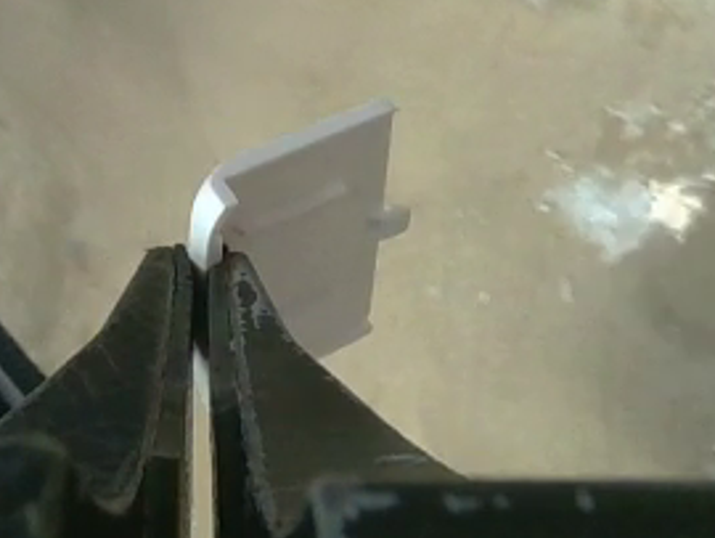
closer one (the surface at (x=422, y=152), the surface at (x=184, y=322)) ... surface at (x=184, y=322)
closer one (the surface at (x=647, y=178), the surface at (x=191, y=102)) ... surface at (x=647, y=178)
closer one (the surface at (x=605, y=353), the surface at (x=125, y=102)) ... surface at (x=605, y=353)
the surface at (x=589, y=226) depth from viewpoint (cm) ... 19
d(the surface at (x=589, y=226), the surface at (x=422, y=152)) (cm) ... 4
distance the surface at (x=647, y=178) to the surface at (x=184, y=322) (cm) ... 10
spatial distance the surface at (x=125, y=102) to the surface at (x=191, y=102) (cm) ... 4
